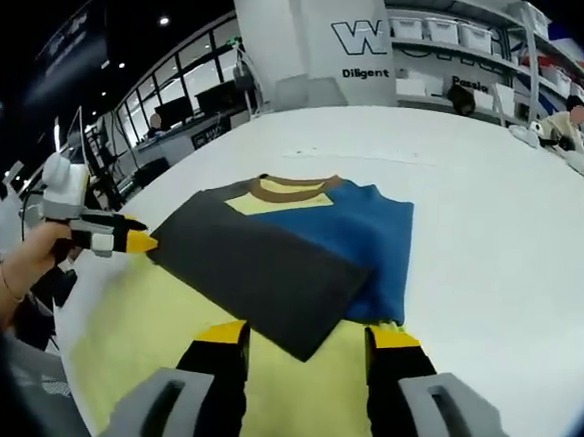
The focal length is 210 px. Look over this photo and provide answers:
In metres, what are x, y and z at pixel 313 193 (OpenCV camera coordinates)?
(0.027, -0.032, 0.272)

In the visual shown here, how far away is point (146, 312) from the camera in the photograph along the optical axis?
0.173m

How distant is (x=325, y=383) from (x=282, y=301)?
0.073m

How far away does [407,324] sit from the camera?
4.75 inches

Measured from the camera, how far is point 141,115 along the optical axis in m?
3.982

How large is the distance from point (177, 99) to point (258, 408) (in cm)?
315.2

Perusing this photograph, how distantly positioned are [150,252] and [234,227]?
136 millimetres

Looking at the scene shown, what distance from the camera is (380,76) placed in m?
1.828

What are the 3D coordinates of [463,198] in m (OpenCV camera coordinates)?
(0.224, -0.030, 0.210)

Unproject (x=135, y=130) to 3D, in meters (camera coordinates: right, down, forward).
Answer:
(-4.381, -2.523, 4.327)

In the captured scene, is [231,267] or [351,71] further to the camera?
[351,71]

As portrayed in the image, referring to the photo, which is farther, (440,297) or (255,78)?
(255,78)

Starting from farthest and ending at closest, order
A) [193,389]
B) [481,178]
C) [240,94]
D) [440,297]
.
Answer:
1. [240,94]
2. [481,178]
3. [440,297]
4. [193,389]

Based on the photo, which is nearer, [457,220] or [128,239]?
[457,220]

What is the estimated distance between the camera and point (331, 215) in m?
0.227

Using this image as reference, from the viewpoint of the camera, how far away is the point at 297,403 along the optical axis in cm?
9.5

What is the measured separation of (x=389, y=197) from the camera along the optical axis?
0.795 feet

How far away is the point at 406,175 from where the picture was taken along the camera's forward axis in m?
0.276

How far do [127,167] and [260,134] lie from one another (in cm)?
403.0

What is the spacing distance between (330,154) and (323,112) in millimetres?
491

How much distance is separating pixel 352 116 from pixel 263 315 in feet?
2.224

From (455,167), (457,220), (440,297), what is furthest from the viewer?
(455,167)

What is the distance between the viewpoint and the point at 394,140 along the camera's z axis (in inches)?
15.74
